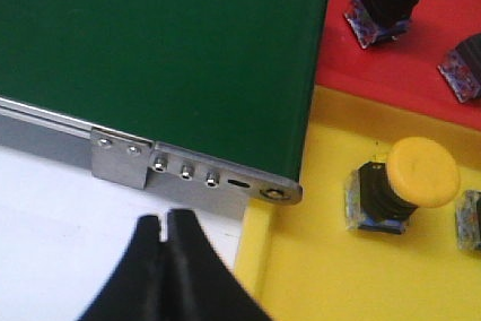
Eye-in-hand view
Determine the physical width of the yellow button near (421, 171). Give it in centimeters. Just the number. 3.7
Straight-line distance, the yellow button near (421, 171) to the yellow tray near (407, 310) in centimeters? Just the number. 9.4
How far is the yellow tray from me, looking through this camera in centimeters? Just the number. 32.4
